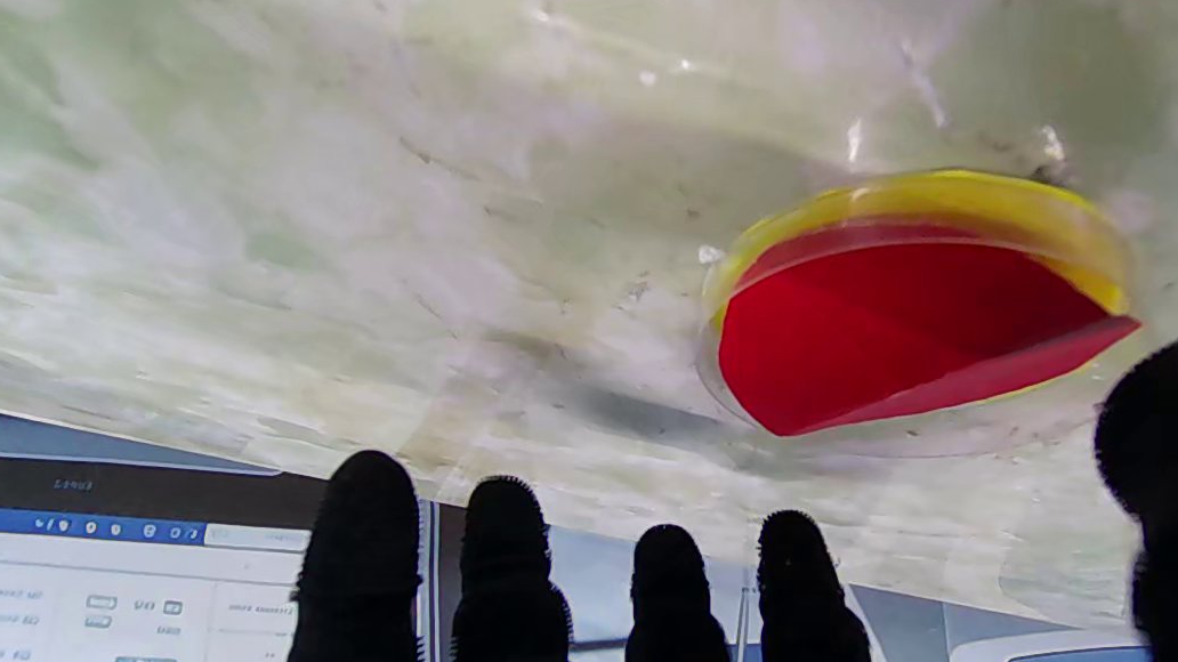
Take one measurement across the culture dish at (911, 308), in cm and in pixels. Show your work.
Actual span: about 8.5 cm
Opposite edges: (701, 338), (1127, 248)
Apparent span = sqrt((1127 - 701)^2 + (338 - 248)^2) = 435 px
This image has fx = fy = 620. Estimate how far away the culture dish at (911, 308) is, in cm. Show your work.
Distance from the camera = focal length * actual span / apparent span = 620 * 8.5 / 435 = 12.1 cm
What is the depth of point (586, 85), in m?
0.093
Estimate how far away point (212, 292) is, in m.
0.164
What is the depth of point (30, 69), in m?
0.102
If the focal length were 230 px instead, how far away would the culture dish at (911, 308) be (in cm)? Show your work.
Distance from the camera = focal length * actual span / apparent span = 230 * 8.5 / 435 = 4.5 cm
